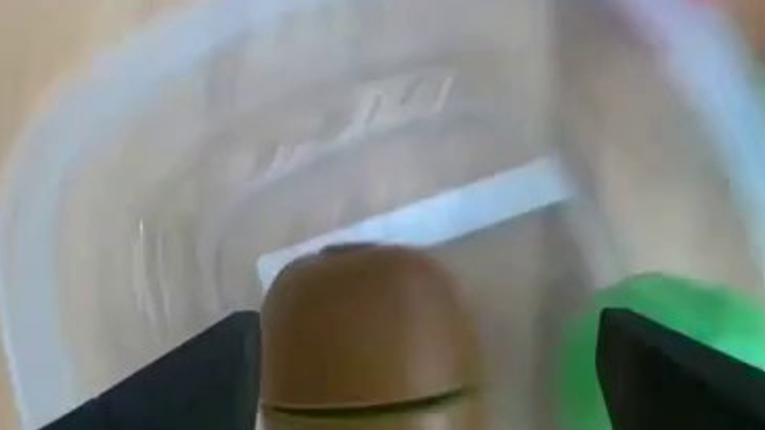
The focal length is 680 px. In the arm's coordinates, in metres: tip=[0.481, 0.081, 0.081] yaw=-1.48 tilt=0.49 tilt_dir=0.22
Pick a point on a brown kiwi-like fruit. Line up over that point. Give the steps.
Brown kiwi-like fruit: at (365, 393)
Where the gripper would land: (433, 333)
Error right in the image ≈ -0.013 m
Error up in the image ≈ -0.012 m
Image right, in the arm's axes = (cos(yaw), sin(yaw)) = (cos(-1.48), sin(-1.48)) = (0.091, -0.996)
Image up, in the arm's axes = (-sin(yaw), cos(yaw)) = (0.996, 0.091)
Move = error right · image right + error up · image up = -0.013 · (0.091, -0.996) + (-0.012) · (0.996, 0.091) = (-0.013, 0.012) m
Target = tip + move = (0.481, 0.081) + (-0.013, 0.012) = (0.468, 0.093) m
Length of the move = √((-0.013)² + 0.012²) = 0.018 m
Lined up to begin with (within 0.02 m)? 0.018 < 0.02, so yes
